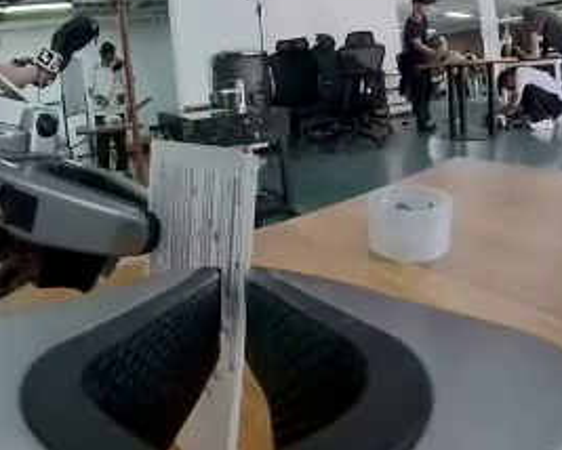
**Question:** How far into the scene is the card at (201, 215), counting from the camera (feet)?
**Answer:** roughly 0.4ft

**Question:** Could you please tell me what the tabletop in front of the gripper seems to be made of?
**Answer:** It looks like wood.

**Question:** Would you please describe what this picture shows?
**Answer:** A gripper with dark, textured fingers holds a white printed card or sheet near another robotic gripper, with a roll of clear tape on a table and people and office chairs in the room behind.

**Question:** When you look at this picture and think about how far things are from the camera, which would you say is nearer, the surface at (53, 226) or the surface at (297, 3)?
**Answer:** the surface at (53, 226)

